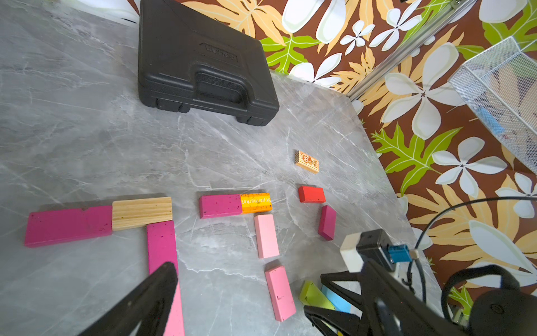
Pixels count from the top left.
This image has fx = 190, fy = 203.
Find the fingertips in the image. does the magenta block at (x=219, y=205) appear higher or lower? The magenta block at (x=219, y=205) is higher in the image.
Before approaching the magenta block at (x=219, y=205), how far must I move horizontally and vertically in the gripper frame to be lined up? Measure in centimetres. The in-plane displacement from the gripper axis to the magenta block at (x=219, y=205) amounts to 6.9 cm to the left and 8.3 cm down.
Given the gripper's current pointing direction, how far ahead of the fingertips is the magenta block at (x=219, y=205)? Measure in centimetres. 15.7 cm along the approach axis.
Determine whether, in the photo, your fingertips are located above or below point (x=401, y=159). The fingertips appear below point (x=401, y=159) in the photo.
